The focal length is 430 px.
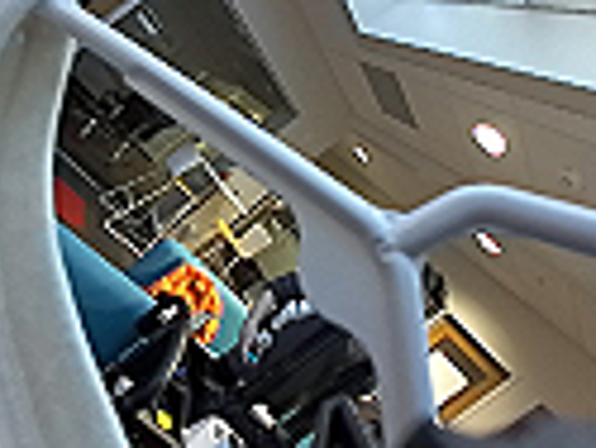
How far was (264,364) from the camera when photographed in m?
1.531

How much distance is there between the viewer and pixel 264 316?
5.181ft

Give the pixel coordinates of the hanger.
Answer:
[364, 226]

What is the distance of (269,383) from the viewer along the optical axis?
1524mm

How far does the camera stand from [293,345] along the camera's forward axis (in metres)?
1.566

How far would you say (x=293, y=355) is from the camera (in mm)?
1564

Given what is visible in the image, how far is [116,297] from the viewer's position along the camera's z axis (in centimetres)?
143.8

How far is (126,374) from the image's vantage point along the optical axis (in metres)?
1.171

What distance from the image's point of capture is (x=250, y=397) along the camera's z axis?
1.486m
